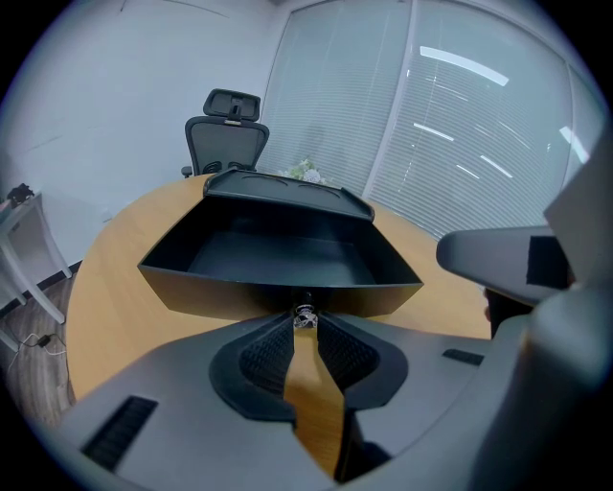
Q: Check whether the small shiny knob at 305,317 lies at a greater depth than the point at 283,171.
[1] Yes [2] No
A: 2
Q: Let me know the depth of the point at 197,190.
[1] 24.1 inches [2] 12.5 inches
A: 2
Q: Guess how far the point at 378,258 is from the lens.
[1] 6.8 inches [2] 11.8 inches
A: 1
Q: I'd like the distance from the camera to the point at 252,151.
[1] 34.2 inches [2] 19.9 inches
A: 1
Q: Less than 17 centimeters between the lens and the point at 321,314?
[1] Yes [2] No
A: 1
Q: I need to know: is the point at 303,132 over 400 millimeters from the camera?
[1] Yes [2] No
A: 1
